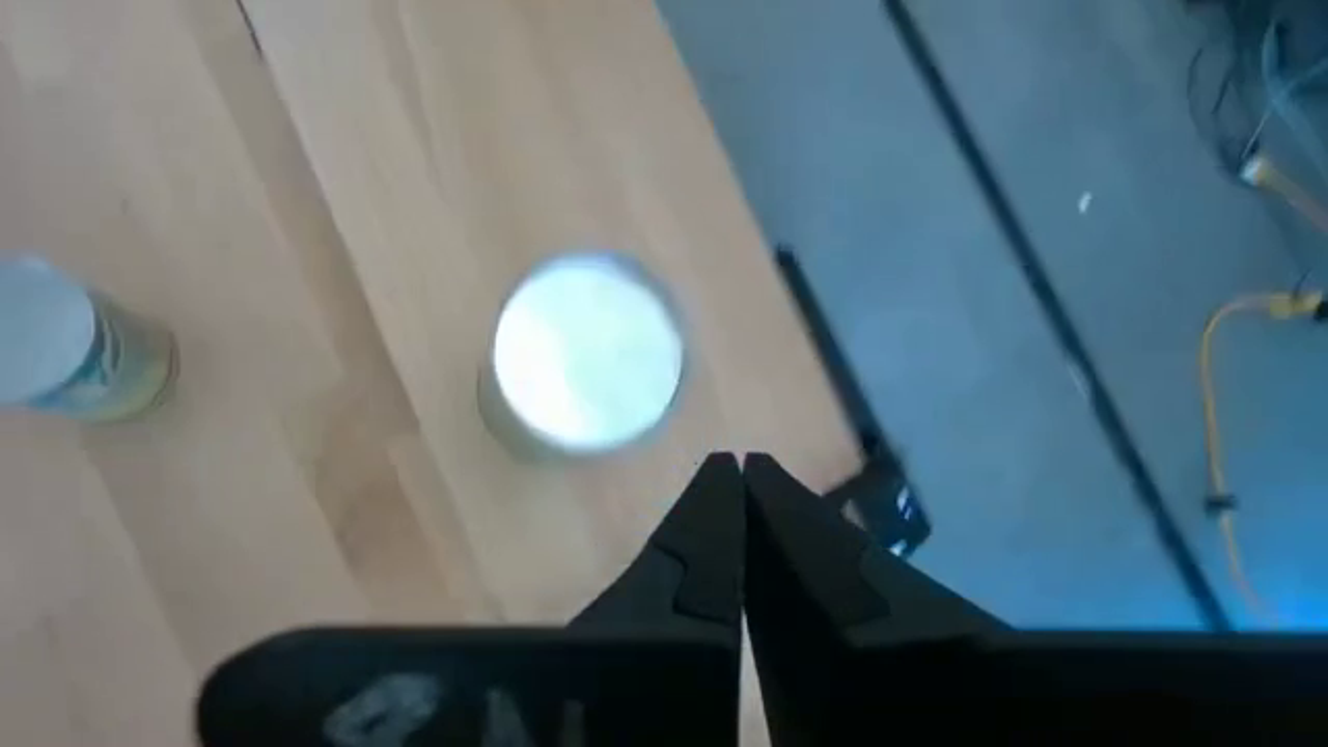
Input: Range to the can @ (588,351), in inches?
Output: 8.7 inches
Input: Could a parallel gripper set to 1.2 inches close around the can @ (588,351)?
Output: No
